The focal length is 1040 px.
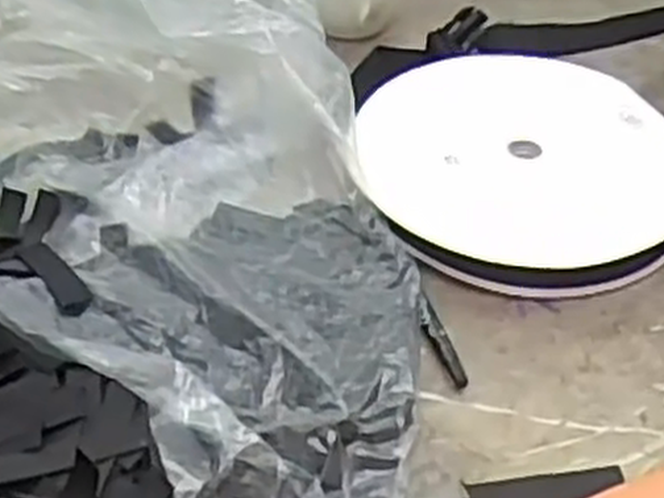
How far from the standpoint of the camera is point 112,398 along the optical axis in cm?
47.0

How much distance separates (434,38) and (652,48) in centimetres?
15.4

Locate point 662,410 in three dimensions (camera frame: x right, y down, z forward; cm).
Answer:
(15.2, 7.4, 48.1)

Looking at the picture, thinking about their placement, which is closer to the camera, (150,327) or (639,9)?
(150,327)

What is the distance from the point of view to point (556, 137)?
1.952ft

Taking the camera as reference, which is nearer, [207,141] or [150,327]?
[150,327]

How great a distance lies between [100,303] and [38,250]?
67 mm

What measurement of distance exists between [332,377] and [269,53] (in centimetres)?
18.1

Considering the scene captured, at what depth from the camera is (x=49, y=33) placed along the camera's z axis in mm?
598

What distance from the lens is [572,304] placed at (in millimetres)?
534

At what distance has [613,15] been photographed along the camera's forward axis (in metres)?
0.77

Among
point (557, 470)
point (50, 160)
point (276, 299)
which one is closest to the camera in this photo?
point (557, 470)

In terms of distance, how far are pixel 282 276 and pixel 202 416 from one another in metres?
0.10

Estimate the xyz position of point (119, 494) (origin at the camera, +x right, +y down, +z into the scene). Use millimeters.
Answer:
(-88, 101, 438)

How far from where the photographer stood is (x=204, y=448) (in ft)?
1.47

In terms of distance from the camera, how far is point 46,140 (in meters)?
0.64

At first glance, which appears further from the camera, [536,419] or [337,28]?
[337,28]

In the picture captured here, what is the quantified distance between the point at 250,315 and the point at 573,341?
15.9cm

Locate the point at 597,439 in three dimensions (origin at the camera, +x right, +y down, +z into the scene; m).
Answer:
(0.119, 0.085, 0.470)

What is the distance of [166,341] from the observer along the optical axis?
1.605 feet

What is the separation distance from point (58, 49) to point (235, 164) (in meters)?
0.12

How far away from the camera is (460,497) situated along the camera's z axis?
0.45m

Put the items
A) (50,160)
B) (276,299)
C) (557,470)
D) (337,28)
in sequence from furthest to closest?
1. (337,28)
2. (50,160)
3. (276,299)
4. (557,470)
